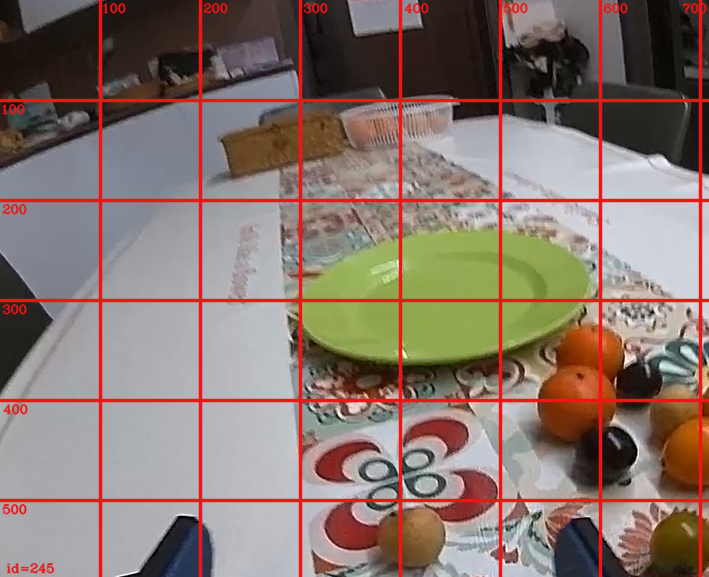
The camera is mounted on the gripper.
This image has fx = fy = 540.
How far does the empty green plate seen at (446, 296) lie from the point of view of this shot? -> 40.6 cm
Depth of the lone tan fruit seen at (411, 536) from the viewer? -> 19.2 cm
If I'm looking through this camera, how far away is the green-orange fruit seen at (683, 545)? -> 15.4 cm
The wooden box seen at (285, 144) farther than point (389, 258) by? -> 64.9 cm
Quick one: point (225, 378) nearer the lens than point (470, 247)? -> yes
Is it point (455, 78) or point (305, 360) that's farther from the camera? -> point (455, 78)
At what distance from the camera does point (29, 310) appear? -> 105.3 cm
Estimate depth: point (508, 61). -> 225.2 cm
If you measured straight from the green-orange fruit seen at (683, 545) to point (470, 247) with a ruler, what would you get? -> 33.6 cm
